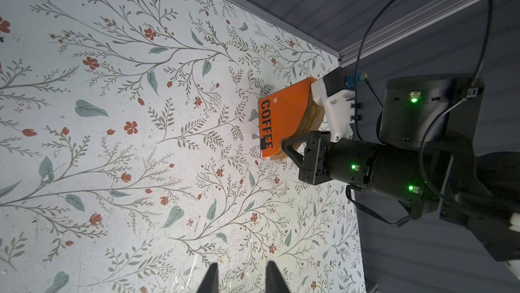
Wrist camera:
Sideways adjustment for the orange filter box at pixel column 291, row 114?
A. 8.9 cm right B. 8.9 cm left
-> A.
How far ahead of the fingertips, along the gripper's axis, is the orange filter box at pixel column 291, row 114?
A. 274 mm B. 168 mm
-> A.
